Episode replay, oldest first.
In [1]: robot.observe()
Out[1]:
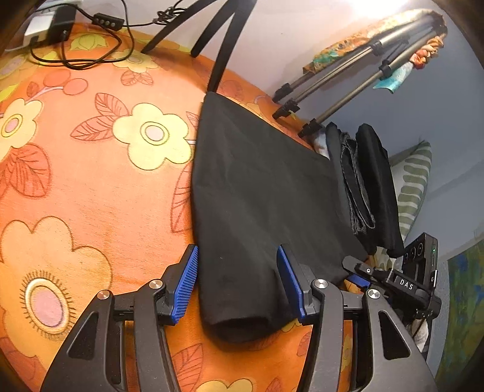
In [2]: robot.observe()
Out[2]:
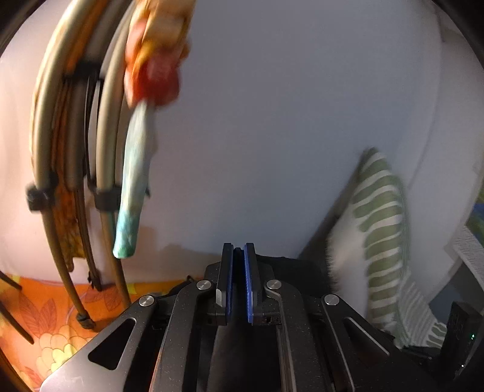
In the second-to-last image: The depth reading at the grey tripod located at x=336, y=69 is 22.0 cm.
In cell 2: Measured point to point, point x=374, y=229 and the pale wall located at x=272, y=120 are 39.6 cm apart.
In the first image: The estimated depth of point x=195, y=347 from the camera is 9.4 cm.
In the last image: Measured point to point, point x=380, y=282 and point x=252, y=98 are 53.3 cm apart.
